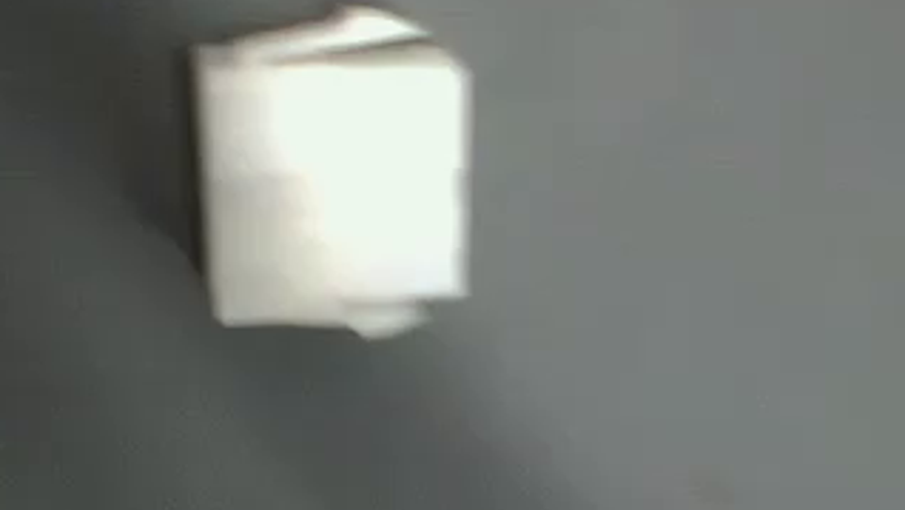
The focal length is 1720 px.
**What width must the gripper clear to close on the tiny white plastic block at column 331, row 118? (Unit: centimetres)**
2.5 centimetres

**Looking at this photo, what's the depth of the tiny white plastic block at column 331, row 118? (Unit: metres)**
0.159 metres

